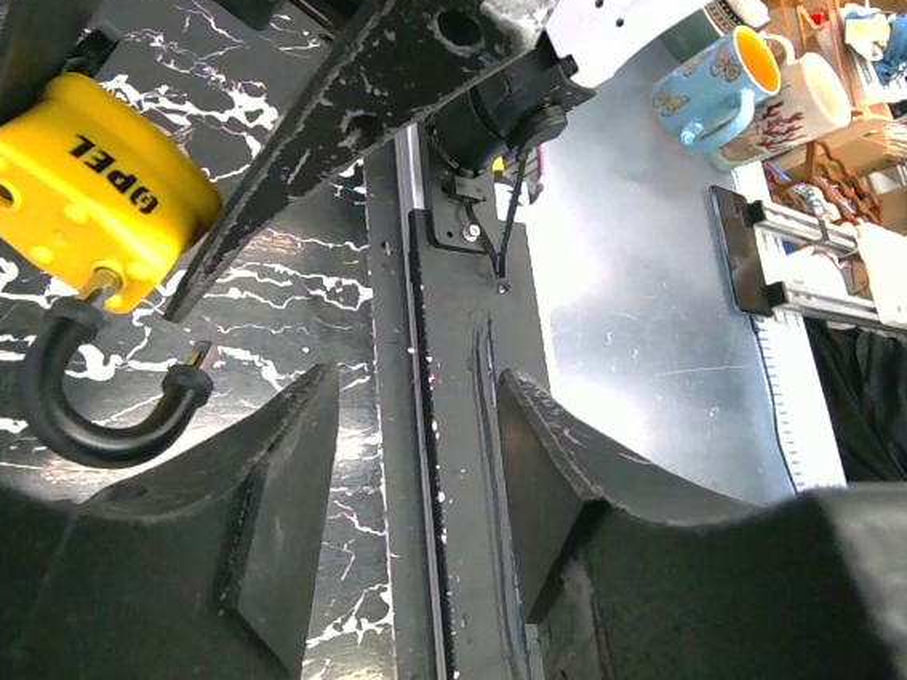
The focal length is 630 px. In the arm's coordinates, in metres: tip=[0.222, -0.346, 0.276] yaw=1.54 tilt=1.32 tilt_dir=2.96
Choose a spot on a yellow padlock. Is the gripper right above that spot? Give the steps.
Yellow padlock: at (79, 183)
Spot straight below the gripper: (184, 491)
Error right in the picture: about -0.079 m
Error up in the picture: about 0.033 m
Picture right, in the arm's axes = (cos(yaw), sin(yaw)) = (cos(1.54), sin(1.54)) = (0.031, 1.000)
Picture up, in the arm's axes = (-sin(yaw), cos(yaw)) = (-1.000, 0.031)
Move = error right * picture right + error up * picture up = -0.079 * (0.031, 1.000) + 0.033 * (-1.000, 0.031) = (-0.035, -0.078) m
Goal = tip + move = (0.222, -0.346) + (-0.035, -0.078) = (0.187, -0.424) m
Distance to move = sqrt((-0.035)^2 + (-0.078)^2) = 0.085 m
Lined up (within 0.02 m)? 0.085 >= 0.02, so no
